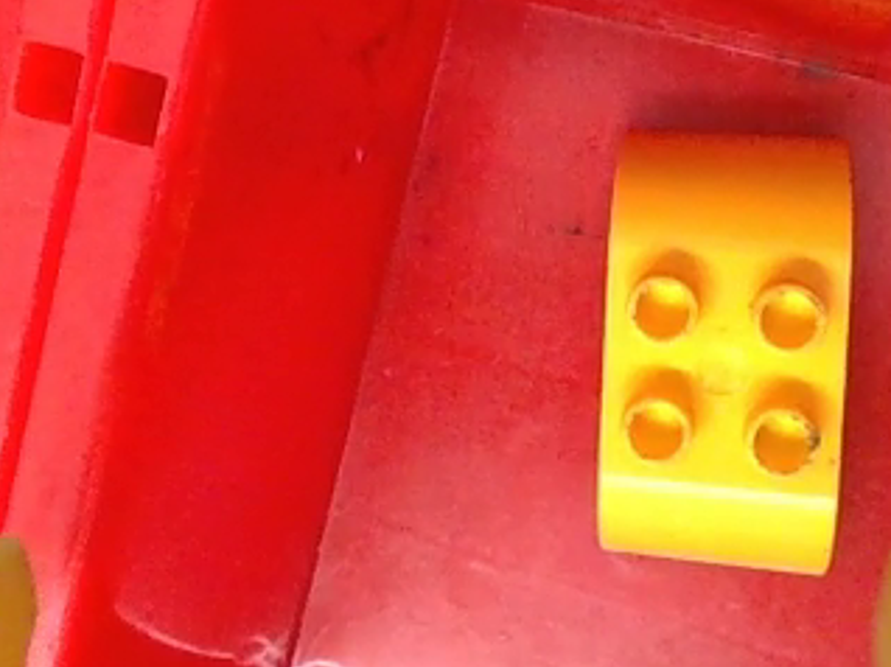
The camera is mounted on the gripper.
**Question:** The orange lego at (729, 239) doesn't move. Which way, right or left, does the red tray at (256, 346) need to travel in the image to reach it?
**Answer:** right

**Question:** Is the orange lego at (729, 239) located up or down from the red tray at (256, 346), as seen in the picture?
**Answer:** up

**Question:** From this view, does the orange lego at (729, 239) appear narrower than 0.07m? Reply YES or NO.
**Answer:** YES.

